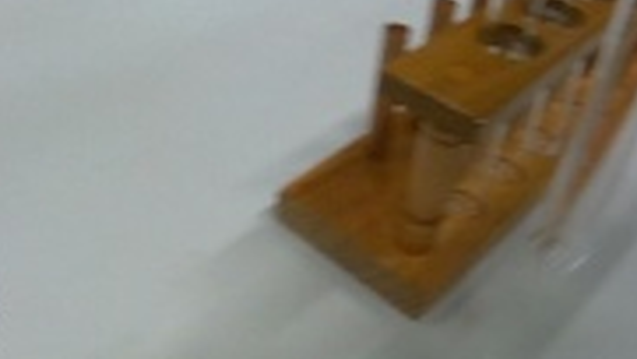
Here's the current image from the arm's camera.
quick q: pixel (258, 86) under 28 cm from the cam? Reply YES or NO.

NO

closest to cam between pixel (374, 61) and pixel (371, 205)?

pixel (371, 205)

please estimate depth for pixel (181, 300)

around 25.9 cm

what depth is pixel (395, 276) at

around 26.2 cm

